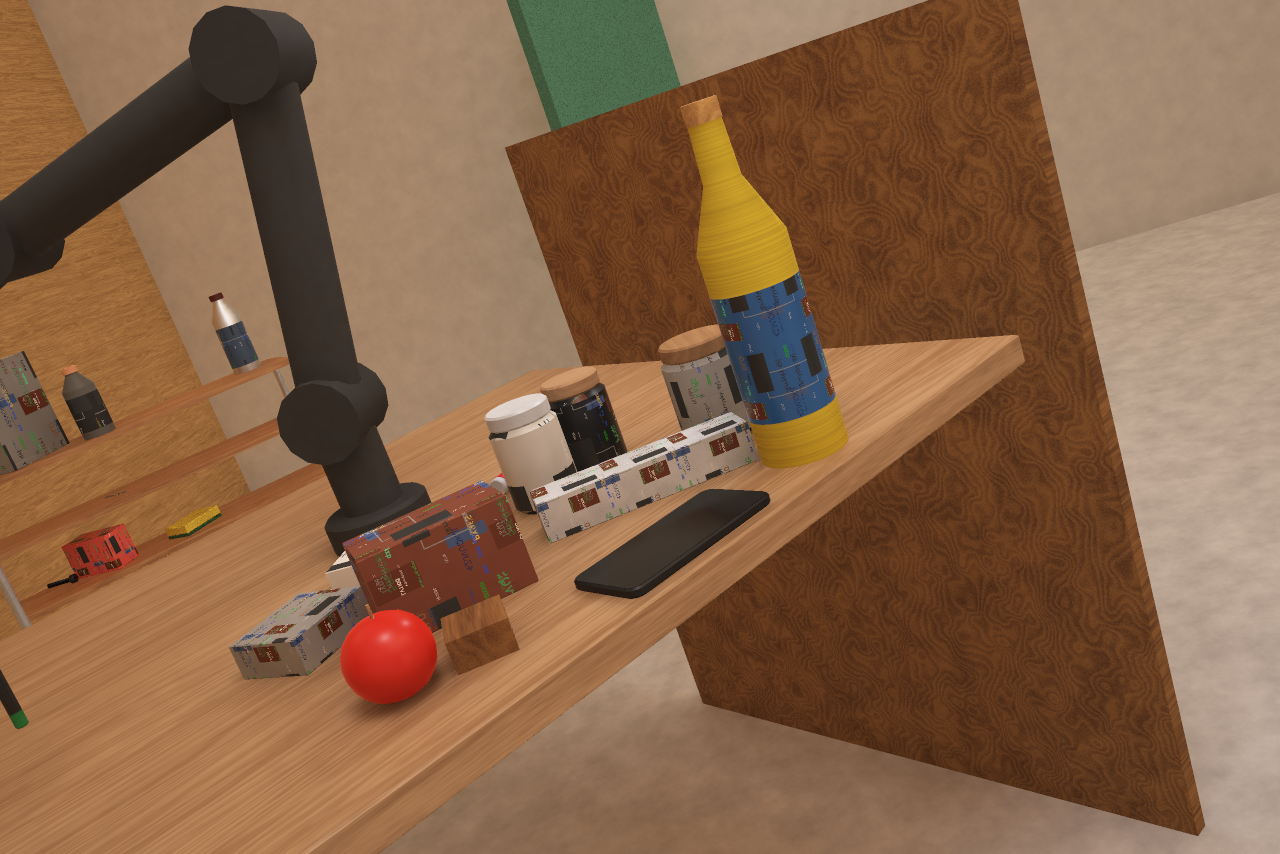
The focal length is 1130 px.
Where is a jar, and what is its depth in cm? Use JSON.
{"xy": [528, 447], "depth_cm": 101.2}
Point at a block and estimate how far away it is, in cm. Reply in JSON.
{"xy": [478, 635], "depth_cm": 76.4}
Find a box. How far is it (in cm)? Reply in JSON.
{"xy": [643, 476], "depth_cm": 95.7}
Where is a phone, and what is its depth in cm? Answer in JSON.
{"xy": [671, 543], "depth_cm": 84.1}
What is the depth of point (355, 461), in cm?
108.0
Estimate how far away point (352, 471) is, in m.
1.081
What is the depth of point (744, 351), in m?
0.912
